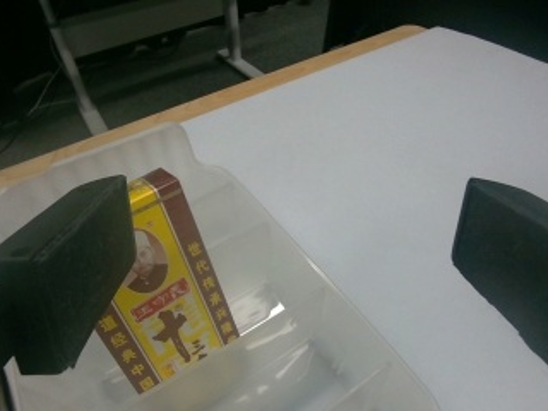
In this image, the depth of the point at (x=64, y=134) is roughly 1535 mm.
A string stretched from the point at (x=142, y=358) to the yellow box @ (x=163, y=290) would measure 36 mm.
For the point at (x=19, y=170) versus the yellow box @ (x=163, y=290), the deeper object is the point at (x=19, y=170).
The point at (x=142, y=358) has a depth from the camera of 175 mm.
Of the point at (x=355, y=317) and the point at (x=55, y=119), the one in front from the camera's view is the point at (x=355, y=317).
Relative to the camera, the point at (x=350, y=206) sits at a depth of 320 mm.
